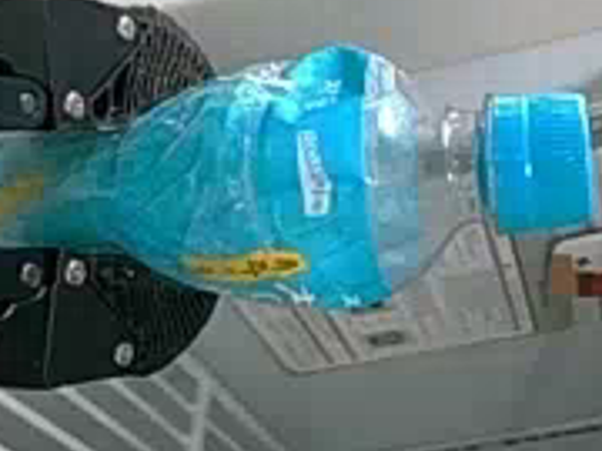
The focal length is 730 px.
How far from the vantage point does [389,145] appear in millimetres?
112

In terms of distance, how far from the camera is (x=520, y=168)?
10.9 cm

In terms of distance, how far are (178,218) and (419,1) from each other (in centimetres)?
14.4

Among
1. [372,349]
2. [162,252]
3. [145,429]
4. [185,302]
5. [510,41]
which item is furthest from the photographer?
[372,349]

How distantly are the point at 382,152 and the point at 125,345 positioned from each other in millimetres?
69

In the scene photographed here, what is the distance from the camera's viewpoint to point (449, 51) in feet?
0.815

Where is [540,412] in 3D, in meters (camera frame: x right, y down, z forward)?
(0.154, 0.121, 0.455)

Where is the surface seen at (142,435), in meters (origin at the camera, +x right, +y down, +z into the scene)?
(-0.071, 0.097, 0.362)

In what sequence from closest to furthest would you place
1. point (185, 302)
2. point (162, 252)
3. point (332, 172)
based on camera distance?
point (332, 172), point (162, 252), point (185, 302)

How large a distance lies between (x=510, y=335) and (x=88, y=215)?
0.298 metres

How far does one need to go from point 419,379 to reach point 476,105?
0.211 meters

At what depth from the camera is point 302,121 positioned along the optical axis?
0.114 meters

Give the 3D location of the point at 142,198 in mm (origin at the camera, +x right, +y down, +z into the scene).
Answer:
(-26, -5, 131)

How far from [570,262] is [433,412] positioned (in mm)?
172

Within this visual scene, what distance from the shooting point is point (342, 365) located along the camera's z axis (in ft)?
1.376

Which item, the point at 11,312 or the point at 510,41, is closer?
the point at 11,312

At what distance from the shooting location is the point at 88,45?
14.3 cm

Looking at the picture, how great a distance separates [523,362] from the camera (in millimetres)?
409

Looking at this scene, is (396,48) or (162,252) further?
(396,48)

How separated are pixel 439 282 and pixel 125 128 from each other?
0.240 m

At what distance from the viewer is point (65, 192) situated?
0.141m

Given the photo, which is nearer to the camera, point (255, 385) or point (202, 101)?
point (202, 101)

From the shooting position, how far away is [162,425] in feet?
1.208
